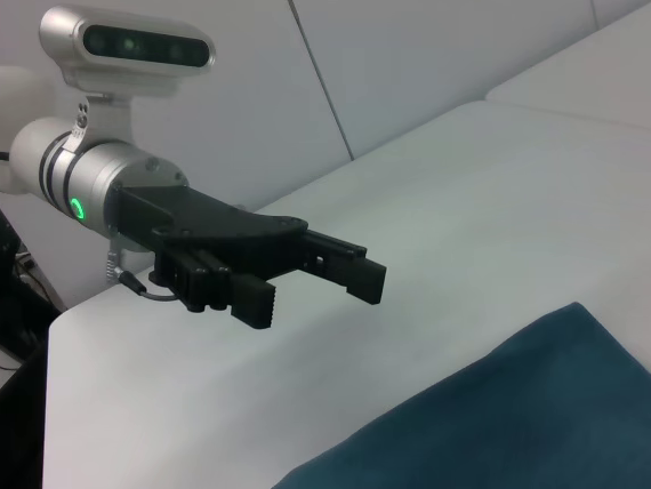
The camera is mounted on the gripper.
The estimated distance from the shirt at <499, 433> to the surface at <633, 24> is 712 millimeters.
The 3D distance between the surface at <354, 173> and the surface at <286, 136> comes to 98 millimeters.
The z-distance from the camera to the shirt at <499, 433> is 362 millimeters.
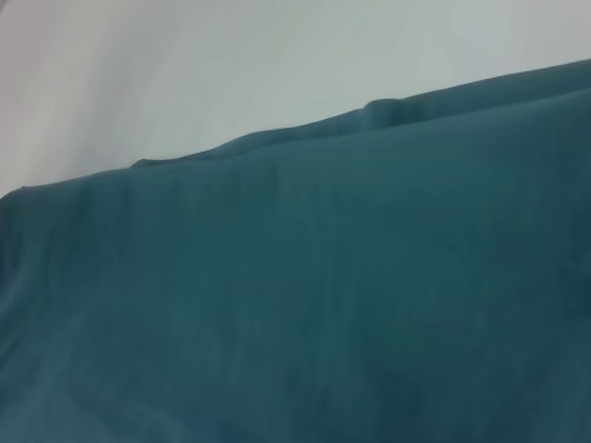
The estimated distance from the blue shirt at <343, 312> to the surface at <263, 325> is 47 millimeters.
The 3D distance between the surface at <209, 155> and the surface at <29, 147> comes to 292 millimeters.
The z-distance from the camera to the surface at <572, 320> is 235 millimeters.
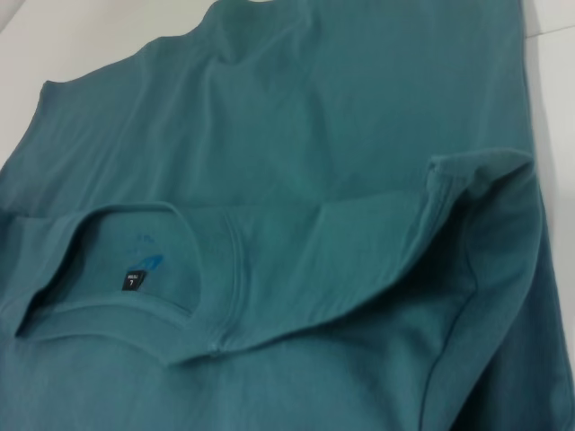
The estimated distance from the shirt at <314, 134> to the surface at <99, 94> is 308 millimeters.
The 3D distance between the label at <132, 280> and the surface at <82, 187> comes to 148 millimeters.
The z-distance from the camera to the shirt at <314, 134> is 355 millimeters.
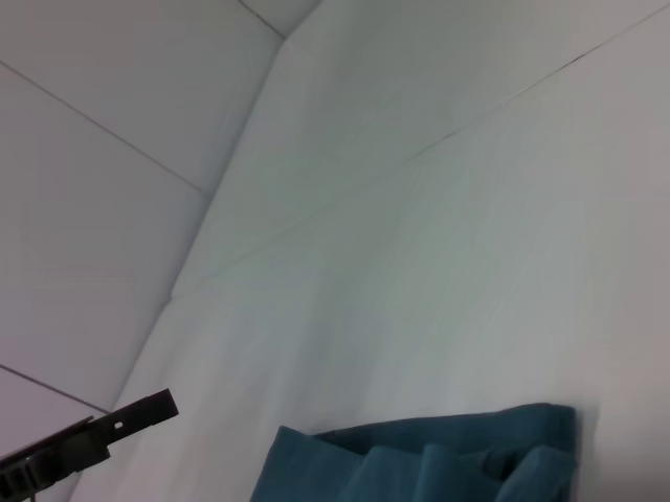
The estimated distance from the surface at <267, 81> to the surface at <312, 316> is 732 millimeters.
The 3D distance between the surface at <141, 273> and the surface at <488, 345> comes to 720 millimeters.
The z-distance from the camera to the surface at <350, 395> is 430 millimeters.
